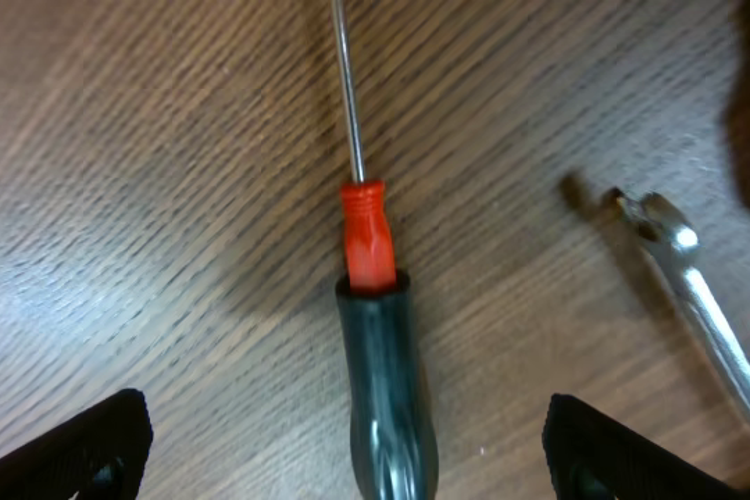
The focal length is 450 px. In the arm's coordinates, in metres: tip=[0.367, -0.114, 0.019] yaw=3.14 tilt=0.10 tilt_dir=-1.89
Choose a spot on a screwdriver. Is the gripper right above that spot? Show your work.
Screwdriver: at (378, 334)
Spot straight below the gripper: (343, 367)
Gap right in the picture ≈ 0.009 m
Gap up in the picture ≈ 0.011 m
Picture right, in the arm's axes = (cos(yaw), sin(yaw)) = (cos(3.14), sin(3.14)) = (-1.000, 0.002)
Picture up, in the arm's axes = (-sin(yaw), cos(yaw)) = (-0.002, -1.000)
Move = gap right × picture right + gap up × picture up = 0.009 × (-1.000, 0.002) + 0.011 × (-0.002, -1.000) = (-0.009, -0.011) m
Goal = tip + move = (0.367, -0.114) + (-0.009, -0.011) = (0.358, -0.125) m
Distance to move = √((-0.009)² + (-0.011)²) = 0.014 m
Lined up (within 0.02 m)? 0.014 < 0.02, so yes
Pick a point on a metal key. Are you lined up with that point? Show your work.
Metal key: at (697, 320)
Spot straight below the gripper: (343, 367)
Gap right in the picture ≈ 0.090 m
Gap up in the picture ≈ 0.010 m
Picture right, in the arm's axes = (cos(yaw), sin(yaw)) = (cos(3.14), sin(3.14)) = (-1.000, 0.002)
Picture up, in the arm's axes = (-sin(yaw), cos(yaw)) = (-0.002, -1.000)
Move = gap right × picture right + gap up × picture up = 0.090 × (-1.000, 0.002) + 0.010 × (-0.002, -1.000) = (-0.090, -0.010) m
Goal = tip + move = (0.367, -0.114) + (-0.090, -0.010) = (0.277, -0.124) m
Distance to move = √((-0.090)² + (-0.010)²) = 0.091 m
Lined up (within 0.02 m)? 0.091 ≥ 0.02, so no
